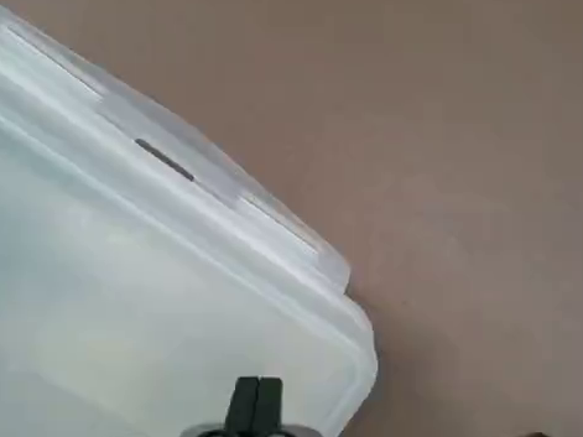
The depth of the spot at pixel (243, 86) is 278 millimeters.
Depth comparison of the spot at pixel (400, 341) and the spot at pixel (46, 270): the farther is the spot at pixel (400, 341).
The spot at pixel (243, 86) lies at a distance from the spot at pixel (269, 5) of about 47 millimeters.
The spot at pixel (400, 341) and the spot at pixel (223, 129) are 174 millimeters apart.
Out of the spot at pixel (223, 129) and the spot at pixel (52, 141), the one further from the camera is the spot at pixel (223, 129).
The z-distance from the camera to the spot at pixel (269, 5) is 278 millimeters.
